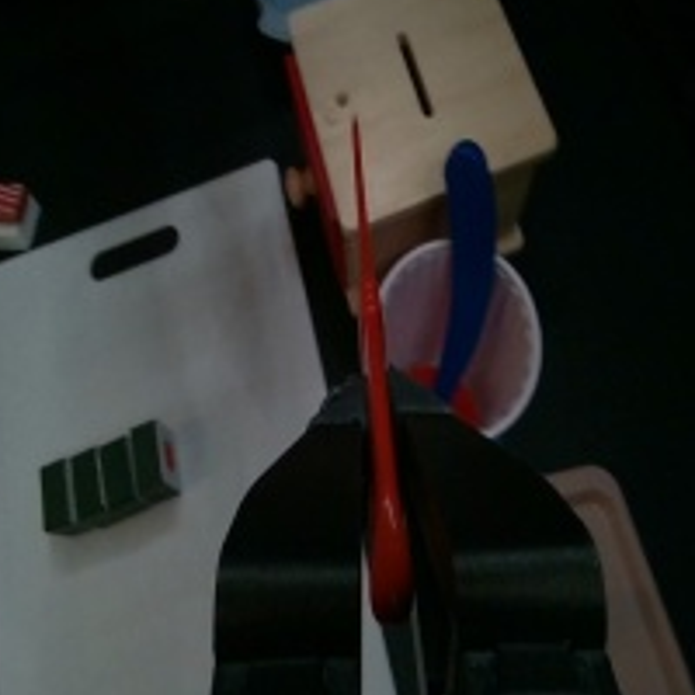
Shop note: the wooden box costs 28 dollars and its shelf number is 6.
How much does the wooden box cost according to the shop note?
The wooden box costs 28 dollars.
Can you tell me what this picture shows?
A dark gripper holds a thin red object above a dark surface with a white board, a row of green blocks, a wooden box with a slot and a pale cup with a blue-handled item in it.
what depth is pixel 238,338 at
45.3 centimetres
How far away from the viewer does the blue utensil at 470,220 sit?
31.2 centimetres
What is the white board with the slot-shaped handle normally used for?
It looks like a cutting board, which is normally used for chopping food on.
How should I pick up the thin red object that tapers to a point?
Hold it by its thicker end and keep the pointed tip away from people.
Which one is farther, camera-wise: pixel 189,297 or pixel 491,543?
pixel 189,297
